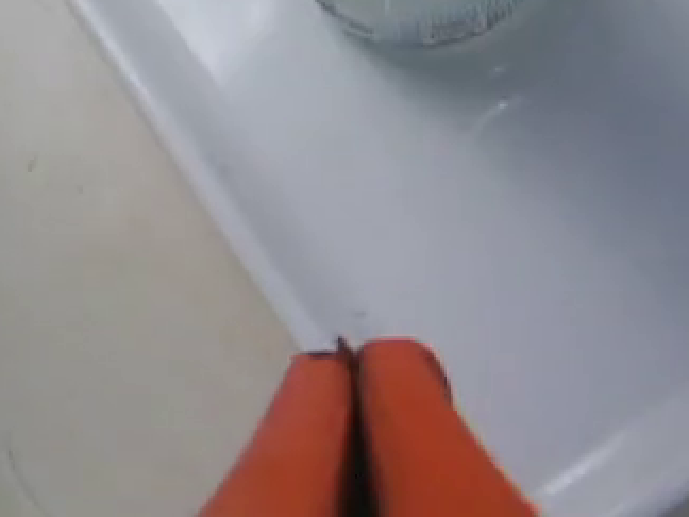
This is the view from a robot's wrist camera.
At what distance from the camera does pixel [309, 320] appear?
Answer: 27.2 cm
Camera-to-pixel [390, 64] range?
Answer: 28.0 cm
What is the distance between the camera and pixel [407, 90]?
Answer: 27.8 cm
